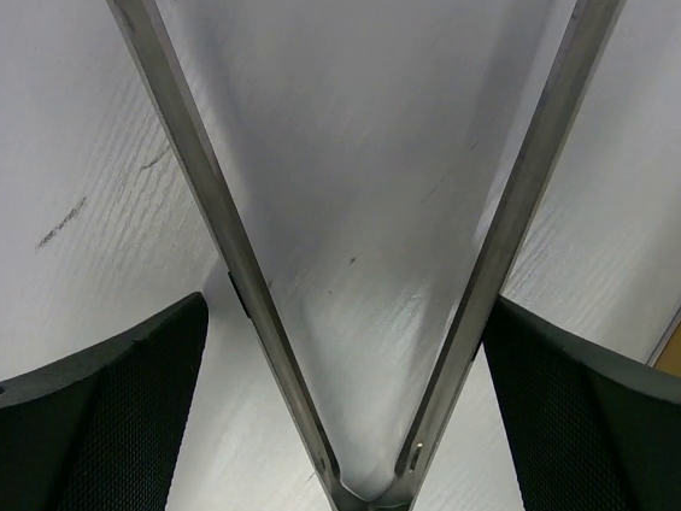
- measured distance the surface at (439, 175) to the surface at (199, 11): 3.0 in
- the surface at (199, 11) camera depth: 4.7 in
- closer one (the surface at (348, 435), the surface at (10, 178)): the surface at (10, 178)
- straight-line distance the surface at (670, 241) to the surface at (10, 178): 7.8 in
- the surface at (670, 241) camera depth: 5.6 in
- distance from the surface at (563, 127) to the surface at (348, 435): 5.0 in
